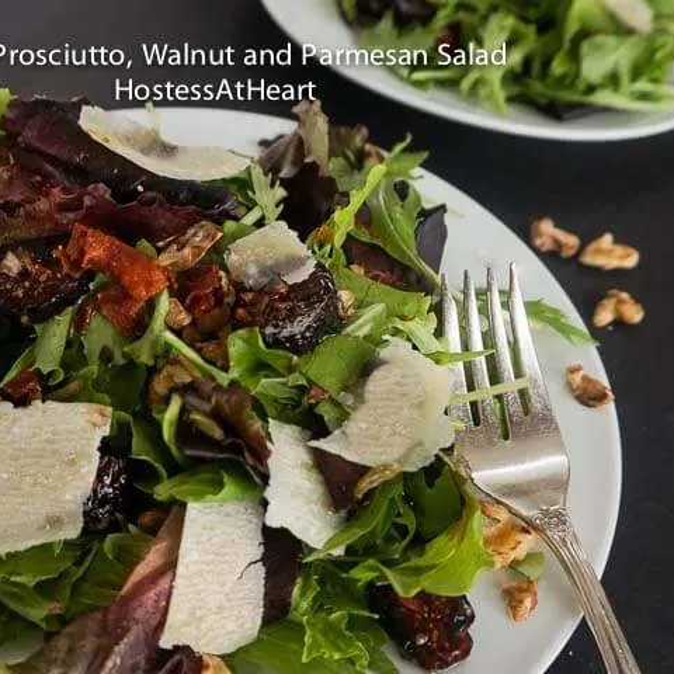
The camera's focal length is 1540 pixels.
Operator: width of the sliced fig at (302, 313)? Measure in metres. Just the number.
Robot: 0.025
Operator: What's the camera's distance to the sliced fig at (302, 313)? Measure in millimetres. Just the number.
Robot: 426
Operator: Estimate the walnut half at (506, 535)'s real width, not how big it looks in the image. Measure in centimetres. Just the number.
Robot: 1.3
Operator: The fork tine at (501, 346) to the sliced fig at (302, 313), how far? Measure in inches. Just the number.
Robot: 2.9
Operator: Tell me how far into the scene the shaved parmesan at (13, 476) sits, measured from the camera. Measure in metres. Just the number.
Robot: 0.411
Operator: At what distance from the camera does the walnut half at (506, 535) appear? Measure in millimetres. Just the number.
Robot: 434
